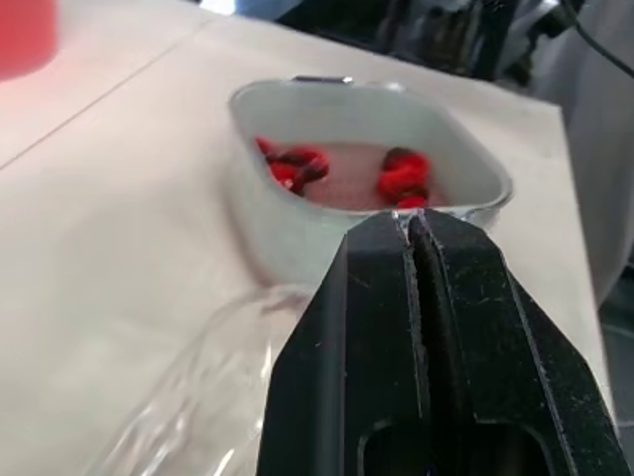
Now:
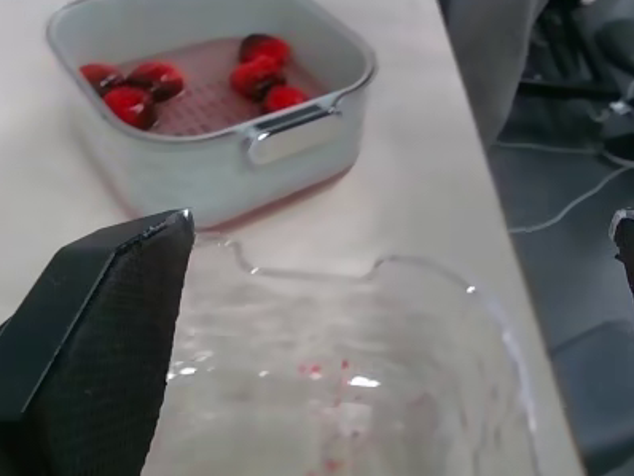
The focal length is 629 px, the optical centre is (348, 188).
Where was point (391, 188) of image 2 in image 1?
hidden
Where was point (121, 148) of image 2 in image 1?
[271, 208]
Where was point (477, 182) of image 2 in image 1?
[586, 332]
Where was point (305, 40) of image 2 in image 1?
[445, 161]
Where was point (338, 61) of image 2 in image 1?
[475, 183]
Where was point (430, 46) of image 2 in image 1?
[557, 198]
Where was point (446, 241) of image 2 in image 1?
hidden
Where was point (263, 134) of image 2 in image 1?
hidden
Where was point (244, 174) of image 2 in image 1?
hidden
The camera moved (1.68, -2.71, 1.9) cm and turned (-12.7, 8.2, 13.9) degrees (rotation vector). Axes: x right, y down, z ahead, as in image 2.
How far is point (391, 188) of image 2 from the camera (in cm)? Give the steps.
Match in image 1: hidden, so can't triangulate
Estimated depth ≈ 39.3 cm
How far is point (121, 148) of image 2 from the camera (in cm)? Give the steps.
Match in image 1: (271, 208)
Lens distortion: small
Without the rotation = (271, 208) rotated by (12.7, -8.2, -13.9) degrees = (166, 97)
Shift in y = 97 - 148 = -51 px
Pixels from centre = 97 - 188 = -91 px
Depth = (focal length * move down - pixels from centre * move ahead) / shift = (629 * (-2.71) - (-91) * 1.9) / (-51) = (-1704.59 - (-172.9)) / (-51) = -1531.69 / (-51) = 30.0 cm
